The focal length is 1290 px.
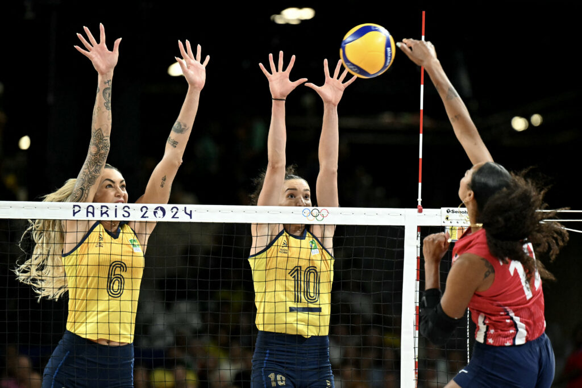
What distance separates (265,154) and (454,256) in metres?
17.8

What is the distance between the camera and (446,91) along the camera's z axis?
8.66 metres

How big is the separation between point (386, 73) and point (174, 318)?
7725mm

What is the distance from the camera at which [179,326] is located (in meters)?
20.5

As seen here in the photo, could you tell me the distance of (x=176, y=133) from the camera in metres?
10.1

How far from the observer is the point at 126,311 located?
9.30 metres

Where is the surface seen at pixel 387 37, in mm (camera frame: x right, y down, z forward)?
(731, -1191, 9781)

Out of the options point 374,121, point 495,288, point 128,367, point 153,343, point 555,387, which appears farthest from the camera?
point 374,121

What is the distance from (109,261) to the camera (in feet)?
30.7

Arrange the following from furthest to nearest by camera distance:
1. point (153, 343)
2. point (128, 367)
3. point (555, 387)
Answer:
point (555, 387) > point (153, 343) > point (128, 367)

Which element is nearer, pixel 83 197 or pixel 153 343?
pixel 83 197

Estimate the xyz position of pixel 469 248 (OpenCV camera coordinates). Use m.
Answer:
(0.99, 0.30, 7.14)

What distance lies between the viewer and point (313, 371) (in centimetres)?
949

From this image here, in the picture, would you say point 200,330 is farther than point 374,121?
No

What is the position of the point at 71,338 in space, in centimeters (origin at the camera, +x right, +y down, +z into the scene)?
(-154, 102, 906)

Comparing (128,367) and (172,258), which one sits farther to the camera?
(172,258)

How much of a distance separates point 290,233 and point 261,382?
1.42 m

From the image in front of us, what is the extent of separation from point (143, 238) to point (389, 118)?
18.7m

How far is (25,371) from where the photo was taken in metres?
15.9

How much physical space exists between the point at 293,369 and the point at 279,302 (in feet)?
1.75

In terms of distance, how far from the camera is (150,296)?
2303 cm

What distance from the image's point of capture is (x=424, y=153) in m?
29.2

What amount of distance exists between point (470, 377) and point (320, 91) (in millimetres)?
3975
